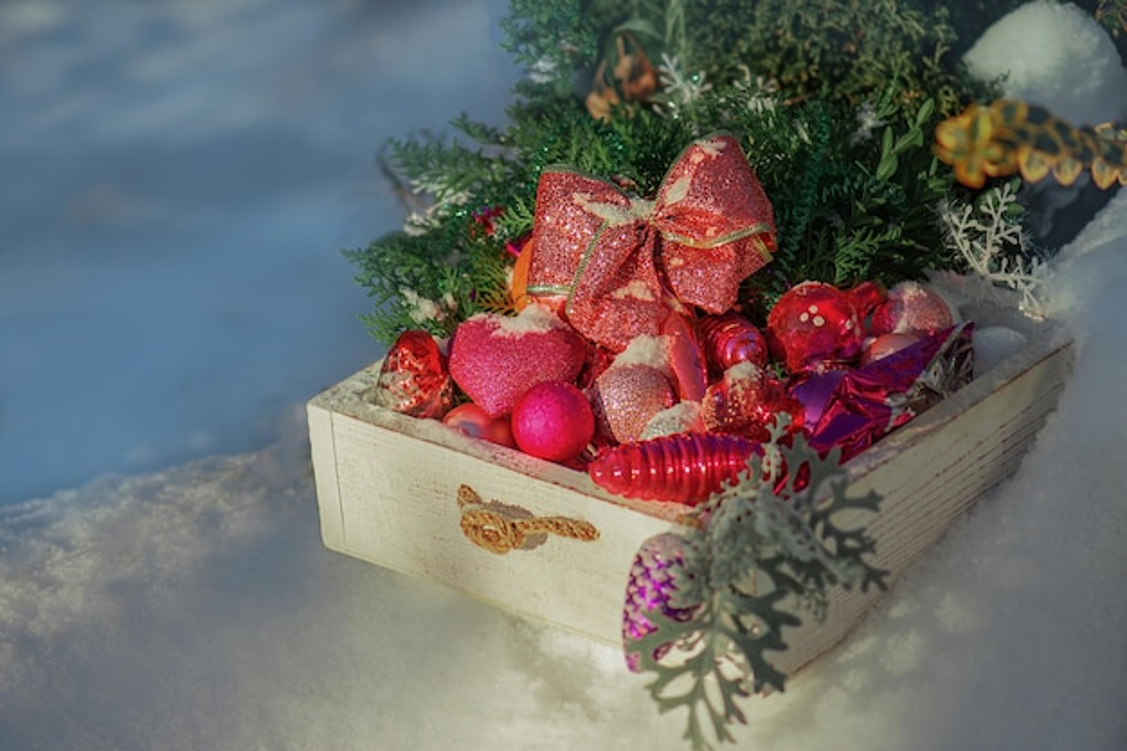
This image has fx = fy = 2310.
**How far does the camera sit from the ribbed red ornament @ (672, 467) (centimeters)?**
121.7 centimeters

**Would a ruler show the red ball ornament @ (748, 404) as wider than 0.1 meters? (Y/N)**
N

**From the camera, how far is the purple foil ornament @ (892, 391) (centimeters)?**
128.9 centimeters

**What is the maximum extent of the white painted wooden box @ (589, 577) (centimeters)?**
39.9 centimeters

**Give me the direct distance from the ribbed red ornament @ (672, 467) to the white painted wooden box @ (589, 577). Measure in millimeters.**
106 millimeters

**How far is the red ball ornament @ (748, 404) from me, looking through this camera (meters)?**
1.269 meters

